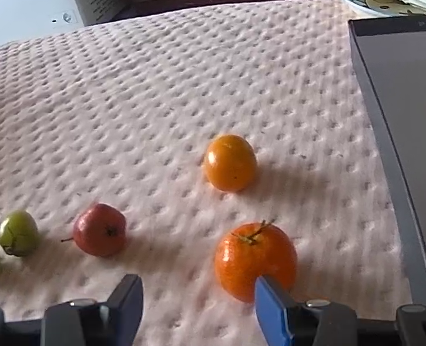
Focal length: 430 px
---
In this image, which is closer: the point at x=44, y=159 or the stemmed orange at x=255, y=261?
The stemmed orange at x=255, y=261
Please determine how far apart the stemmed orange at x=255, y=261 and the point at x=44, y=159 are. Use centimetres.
Approximately 23.4 cm
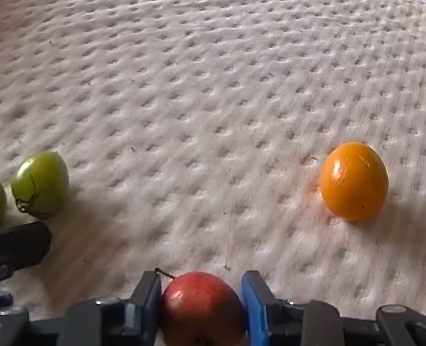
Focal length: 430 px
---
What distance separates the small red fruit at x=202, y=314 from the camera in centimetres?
Approximately 12.2 cm
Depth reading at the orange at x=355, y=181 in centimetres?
Approximately 18.6 cm
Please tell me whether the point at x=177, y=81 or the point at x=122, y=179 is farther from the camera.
The point at x=177, y=81
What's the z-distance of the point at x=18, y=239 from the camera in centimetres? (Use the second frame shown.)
Approximately 16.2 cm
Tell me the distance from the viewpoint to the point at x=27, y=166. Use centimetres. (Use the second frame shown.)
Approximately 18.9 cm
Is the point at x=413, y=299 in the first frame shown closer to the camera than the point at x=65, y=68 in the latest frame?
Yes
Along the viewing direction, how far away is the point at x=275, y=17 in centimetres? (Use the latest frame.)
Approximately 35.1 cm
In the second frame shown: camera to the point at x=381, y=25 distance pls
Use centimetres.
Approximately 35.4 cm
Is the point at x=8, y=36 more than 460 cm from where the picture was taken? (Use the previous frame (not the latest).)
No
